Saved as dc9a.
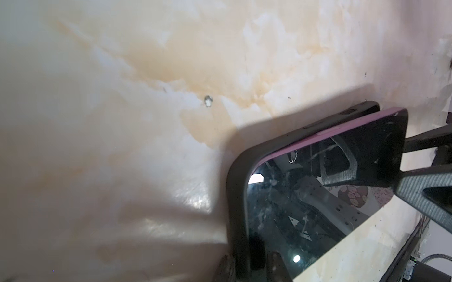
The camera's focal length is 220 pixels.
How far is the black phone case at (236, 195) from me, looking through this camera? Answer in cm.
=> ~8.3 centimetres
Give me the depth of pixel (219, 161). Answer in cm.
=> ~8.5 centimetres
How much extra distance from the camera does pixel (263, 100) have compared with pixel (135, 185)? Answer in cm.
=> ~2.6 centimetres
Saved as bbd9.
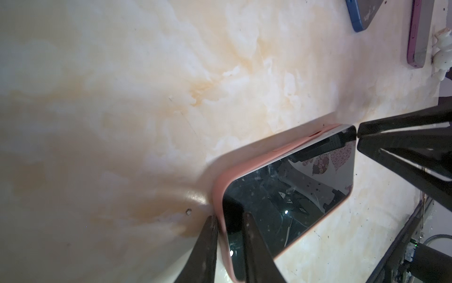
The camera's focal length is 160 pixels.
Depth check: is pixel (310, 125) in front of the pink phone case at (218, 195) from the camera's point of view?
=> no
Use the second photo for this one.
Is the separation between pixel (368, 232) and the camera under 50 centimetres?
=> yes
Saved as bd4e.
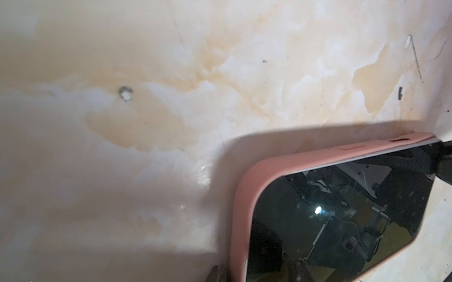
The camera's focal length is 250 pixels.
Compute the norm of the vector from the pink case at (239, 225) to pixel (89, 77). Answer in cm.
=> ~6.0 centimetres
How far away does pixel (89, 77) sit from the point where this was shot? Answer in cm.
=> ~6.6 centimetres
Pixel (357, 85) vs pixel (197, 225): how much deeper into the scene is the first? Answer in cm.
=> ~2.3 centimetres
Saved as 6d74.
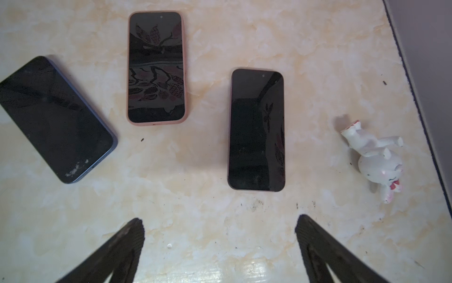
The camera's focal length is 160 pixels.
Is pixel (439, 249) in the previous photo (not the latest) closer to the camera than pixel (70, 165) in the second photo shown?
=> no
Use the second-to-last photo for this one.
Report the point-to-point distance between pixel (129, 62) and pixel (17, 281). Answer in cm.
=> ~5.8 centimetres
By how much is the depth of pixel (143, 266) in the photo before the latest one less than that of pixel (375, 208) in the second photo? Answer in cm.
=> 15.9 centimetres
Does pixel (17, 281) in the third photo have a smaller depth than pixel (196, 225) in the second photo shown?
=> yes
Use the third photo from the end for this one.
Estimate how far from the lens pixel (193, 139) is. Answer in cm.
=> ~8.7 centimetres
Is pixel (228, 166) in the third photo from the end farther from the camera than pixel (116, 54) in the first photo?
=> yes
